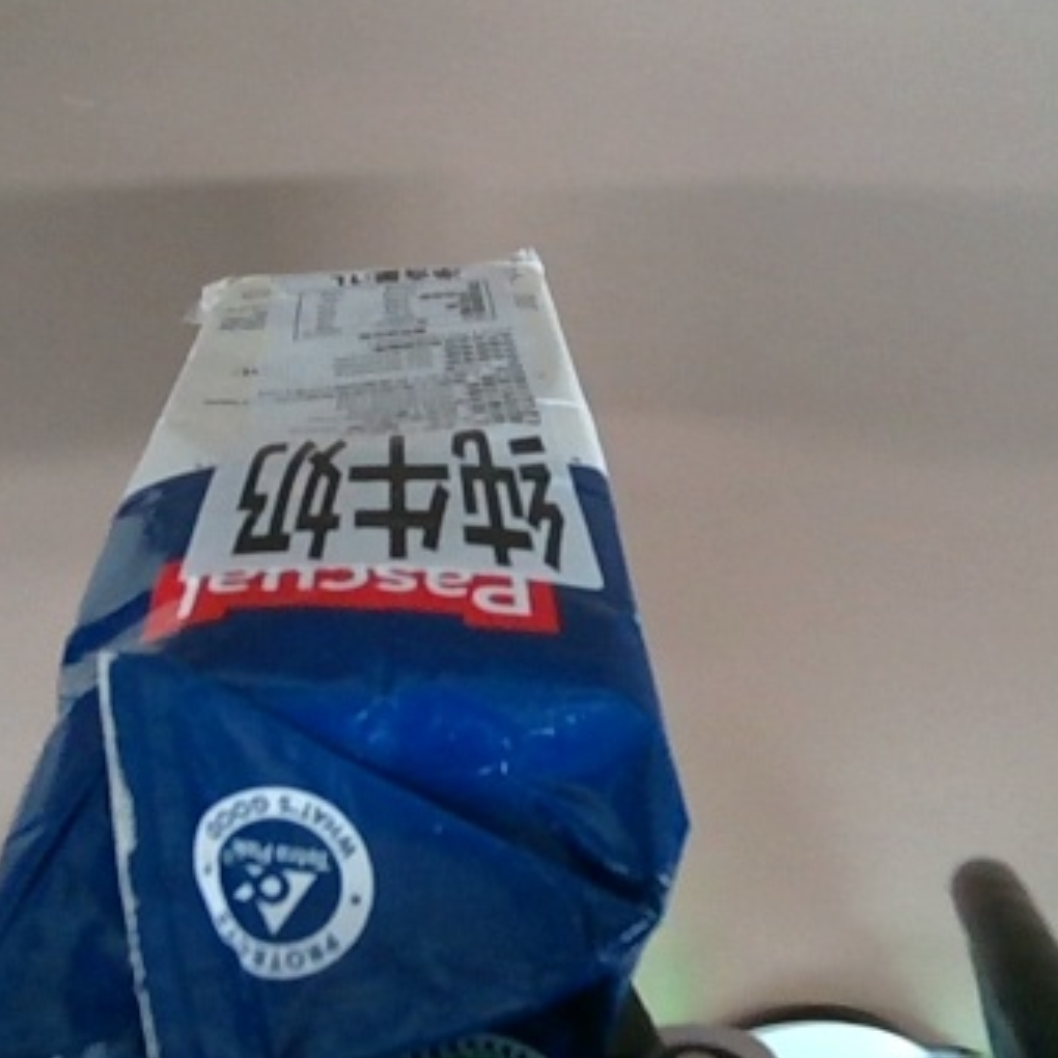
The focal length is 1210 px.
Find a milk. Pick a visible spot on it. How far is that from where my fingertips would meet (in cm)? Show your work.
Where the fingertips would meet: at (369, 956), depth ≈ 16.4 cm
Milk: at (381, 670), depth ≈ 10.8 cm
Forward = object depth - fingertip depth = 10.8 - 16.4 = -5.6 cm
Right of the fingertips ≈ 0.5 cm
Down from the fingertips ≈ -4.6 cm
Straight-line distance = √(forward² + right² + down²) = √((-5.6)² + 0.5² + (-4.6)²) = 7.3 cm
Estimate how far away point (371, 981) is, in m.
0.10
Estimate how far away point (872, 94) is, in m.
0.36
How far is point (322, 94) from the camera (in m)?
0.36
